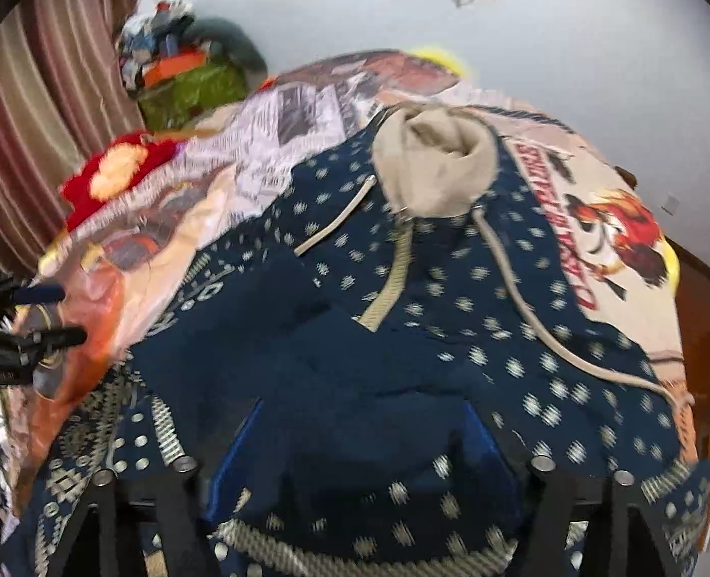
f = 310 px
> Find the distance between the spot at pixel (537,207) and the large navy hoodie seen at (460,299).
5.2 inches
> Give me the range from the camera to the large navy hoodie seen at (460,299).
7.9 inches
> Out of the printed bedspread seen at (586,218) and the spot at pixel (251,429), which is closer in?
the spot at pixel (251,429)
